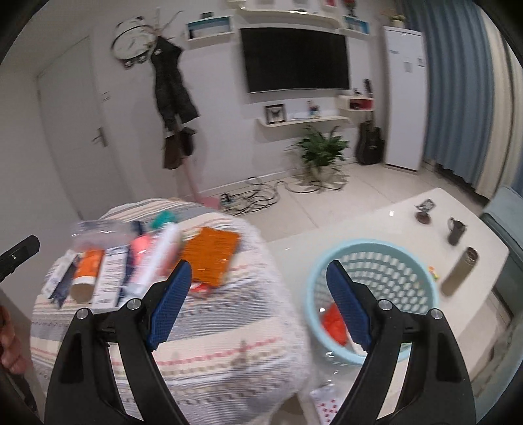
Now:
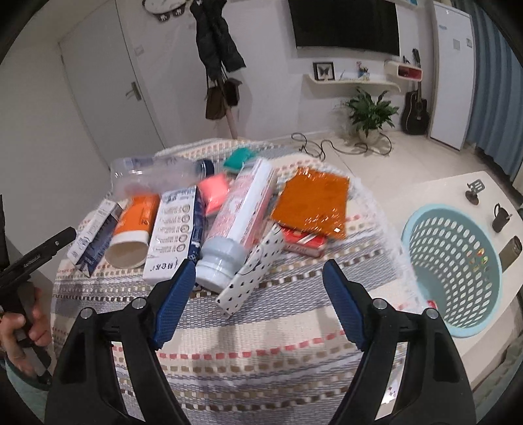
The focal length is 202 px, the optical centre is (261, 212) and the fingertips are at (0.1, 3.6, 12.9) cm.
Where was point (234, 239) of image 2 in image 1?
[144, 284]
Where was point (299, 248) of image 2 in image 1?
[192, 292]
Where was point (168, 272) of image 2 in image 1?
[106, 305]
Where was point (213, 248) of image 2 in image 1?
[131, 290]
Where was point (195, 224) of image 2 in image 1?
[126, 273]
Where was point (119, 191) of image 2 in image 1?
[77, 246]
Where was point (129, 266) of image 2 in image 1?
[84, 301]
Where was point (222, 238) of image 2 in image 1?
[135, 284]
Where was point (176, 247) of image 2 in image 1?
[113, 288]
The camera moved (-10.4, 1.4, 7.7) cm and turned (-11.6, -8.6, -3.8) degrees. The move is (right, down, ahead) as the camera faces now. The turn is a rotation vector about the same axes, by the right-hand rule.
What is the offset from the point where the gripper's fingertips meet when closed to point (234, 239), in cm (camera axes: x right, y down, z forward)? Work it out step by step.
Match in image 1: (144, 284)
Lens distortion: too large to triangulate
Depth: about 18.9 cm
Right of the camera = (x - centre x) * depth / focal length = (234 - 261) * 18.9 / 202 = -2.5 cm
Down from the camera = (y - centre y) * depth / focal length = (239 - 212) * 18.9 / 202 = 2.5 cm
From the fingertips = (right, down, depth) - fingertips = (-2.5, 2.5, 18.9) - (0.1, 3.6, 12.9) = (-2.6, -1.1, 6.0) cm
If I closed now, would that point be between the fingertips? no
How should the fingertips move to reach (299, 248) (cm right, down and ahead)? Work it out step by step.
Match in image 1: (192, 292)
Lens distortion: too large to triangulate
Depth: about 20.7 cm
Right of the camera: about 4.0 cm
Down from the camera: about 3.8 cm
From the fingertips = (right, down, depth) - fingertips = (4.0, 3.8, 20.7) - (0.1, 3.6, 12.9) = (3.9, 0.2, 7.8) cm
If I closed now, would that point be between the fingertips? no
